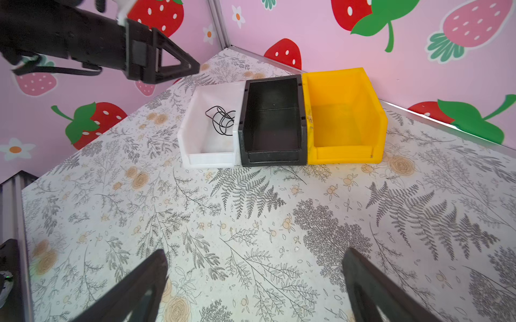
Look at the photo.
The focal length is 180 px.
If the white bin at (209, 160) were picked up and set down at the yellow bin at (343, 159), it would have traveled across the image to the right.
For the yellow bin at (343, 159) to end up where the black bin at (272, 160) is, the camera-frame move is 12.0cm left, 0.3cm down and 2.4cm forward.
